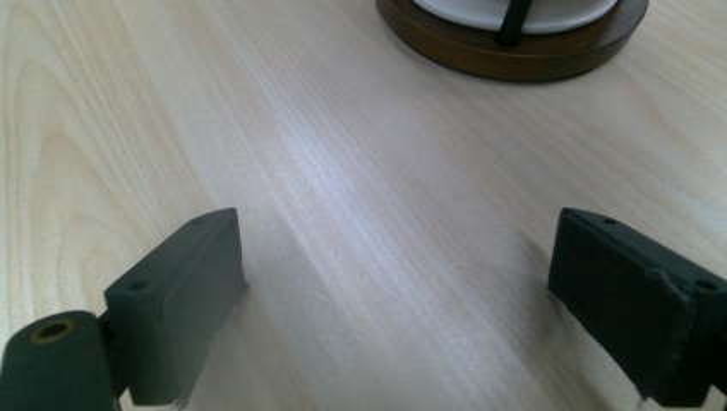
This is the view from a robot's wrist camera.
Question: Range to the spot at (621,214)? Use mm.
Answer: The spot at (621,214) sits about 111 mm away.

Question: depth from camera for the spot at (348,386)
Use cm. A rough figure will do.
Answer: Estimated at 9 cm.

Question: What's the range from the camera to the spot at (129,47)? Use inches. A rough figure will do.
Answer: Roughly 6 in from the viewpoint.

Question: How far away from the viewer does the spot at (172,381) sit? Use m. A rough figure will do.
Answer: About 0.06 m from the camera.

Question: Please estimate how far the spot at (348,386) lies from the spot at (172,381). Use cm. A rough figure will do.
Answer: My estimate is 4 cm.

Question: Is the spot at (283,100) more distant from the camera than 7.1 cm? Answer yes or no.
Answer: Yes.

